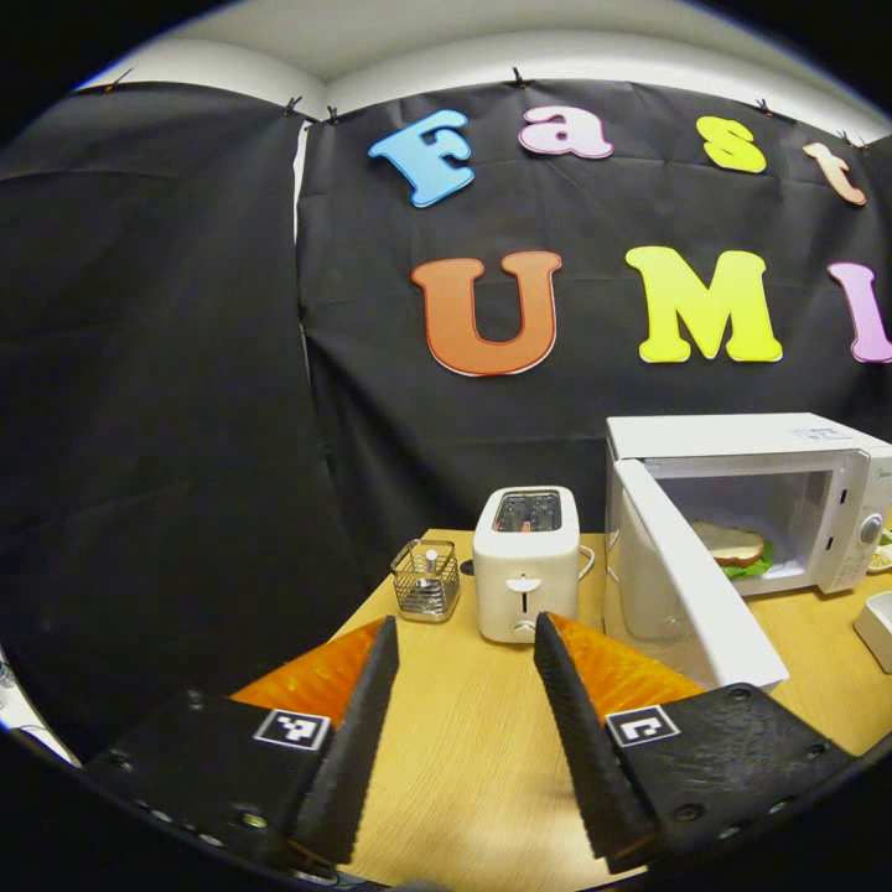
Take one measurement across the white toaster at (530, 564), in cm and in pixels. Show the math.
Physical size ≈ 11.0 cm
Edges: (473, 567), (580, 563)
Size in pixels = sqrt((580 - 473)^2 + (567 - 563)^2) = 107 px
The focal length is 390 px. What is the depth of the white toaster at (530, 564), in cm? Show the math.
Distance = focal length * physical size / size in pixels = 390 * 11.0 / 107 = 40.1 cm
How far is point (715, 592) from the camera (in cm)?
15.8
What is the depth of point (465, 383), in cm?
75.6
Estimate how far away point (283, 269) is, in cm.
68.1
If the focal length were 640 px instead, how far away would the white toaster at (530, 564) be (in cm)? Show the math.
Distance = focal length * physical size / size in pixels = 640 * 11.0 / 107 = 65.8 cm
